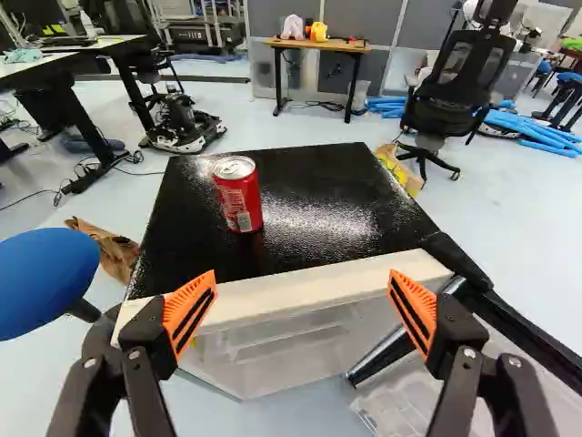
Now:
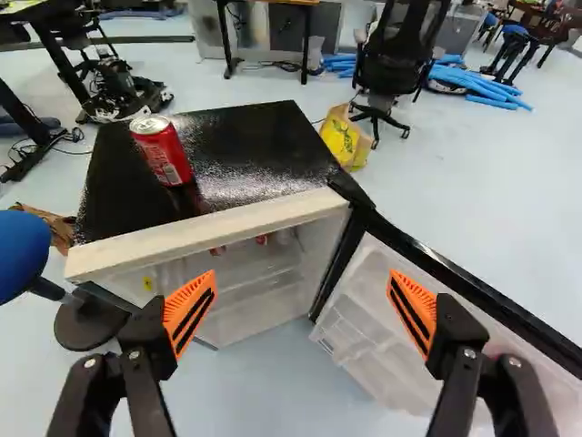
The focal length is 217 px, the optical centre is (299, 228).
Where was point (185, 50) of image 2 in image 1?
[241, 90]
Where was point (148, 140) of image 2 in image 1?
[230, 185]
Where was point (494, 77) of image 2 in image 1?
[549, 123]
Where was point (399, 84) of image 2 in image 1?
[453, 127]
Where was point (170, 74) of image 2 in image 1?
[225, 109]
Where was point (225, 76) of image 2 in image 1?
[274, 114]
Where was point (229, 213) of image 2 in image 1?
[307, 274]
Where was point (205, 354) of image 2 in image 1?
[227, 404]
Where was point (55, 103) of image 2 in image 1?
[122, 128]
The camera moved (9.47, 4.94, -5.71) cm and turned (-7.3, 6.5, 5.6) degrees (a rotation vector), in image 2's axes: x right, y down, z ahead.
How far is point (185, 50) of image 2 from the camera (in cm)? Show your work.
Match in image 1: (241, 90)
Lens distortion: small
Corrected for the turn = (241, 90) rotated by (7.3, -6.5, -5.6) degrees = (190, 49)
Parallax in x = 190 − 185 = 5 px, too small to triangulate
Depth ≈ 282.6 cm
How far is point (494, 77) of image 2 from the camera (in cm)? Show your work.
Match in image 1: (549, 123)
Lens distortion: too large to triangulate
Depth ≈ 264.9 cm
